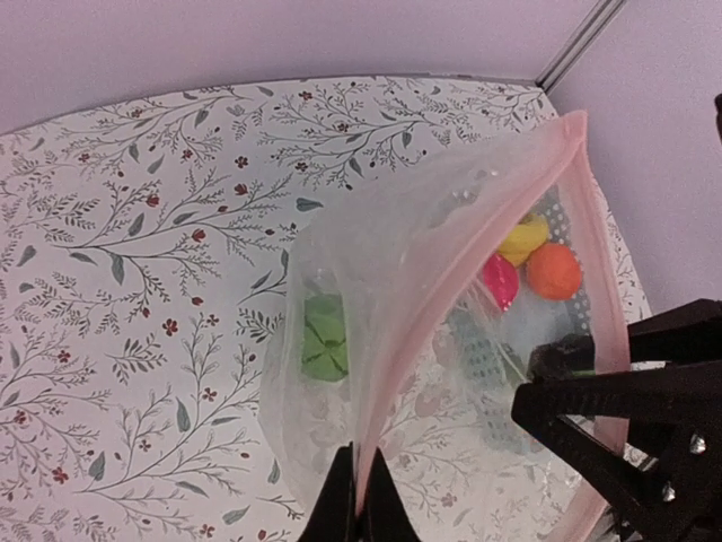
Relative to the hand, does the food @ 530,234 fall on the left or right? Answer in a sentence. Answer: To bring the tool in line with the food @ 530,234, nudge it right.
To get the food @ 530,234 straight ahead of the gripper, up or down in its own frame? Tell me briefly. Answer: Shift down.
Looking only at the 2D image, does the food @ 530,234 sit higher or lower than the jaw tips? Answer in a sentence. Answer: In the 2D image, the food @ 530,234 appears higher than the jaw tips.
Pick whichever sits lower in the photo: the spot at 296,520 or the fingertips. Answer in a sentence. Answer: In the photo, the spot at 296,520 appears lower than the fingertips.
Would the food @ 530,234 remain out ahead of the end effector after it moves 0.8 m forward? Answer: No.
